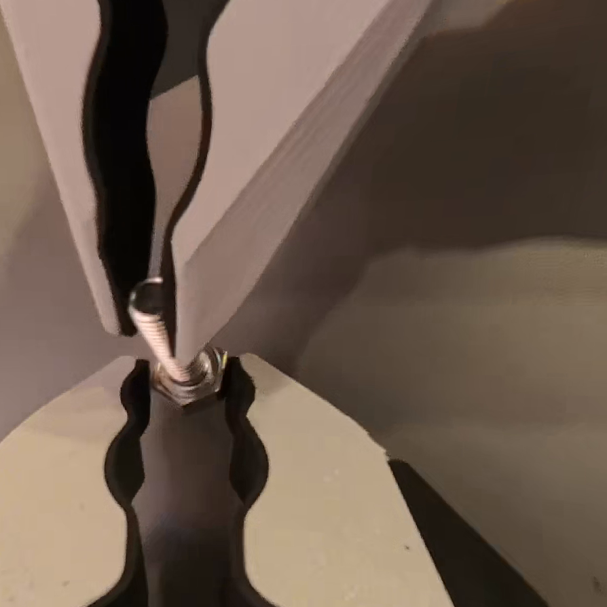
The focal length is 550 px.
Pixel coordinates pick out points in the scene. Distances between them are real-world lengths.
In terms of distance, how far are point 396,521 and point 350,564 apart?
0.012m

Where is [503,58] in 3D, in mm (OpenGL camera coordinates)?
(50, 62, -178)

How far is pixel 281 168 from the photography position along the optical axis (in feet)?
0.258

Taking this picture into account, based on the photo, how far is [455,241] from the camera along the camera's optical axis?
15.9cm

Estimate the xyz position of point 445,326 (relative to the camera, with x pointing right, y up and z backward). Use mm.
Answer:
(34, -8, -150)

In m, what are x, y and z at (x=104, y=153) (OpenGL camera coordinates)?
(-0.031, 0.022, -0.084)

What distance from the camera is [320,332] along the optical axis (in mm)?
151

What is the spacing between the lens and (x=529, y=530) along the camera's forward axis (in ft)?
0.432

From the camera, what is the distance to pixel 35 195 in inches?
6.66

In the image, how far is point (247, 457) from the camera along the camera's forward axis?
3.76 inches

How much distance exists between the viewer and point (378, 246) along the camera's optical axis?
0.522 feet

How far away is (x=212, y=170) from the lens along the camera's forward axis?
0.257ft

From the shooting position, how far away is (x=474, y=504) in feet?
0.439
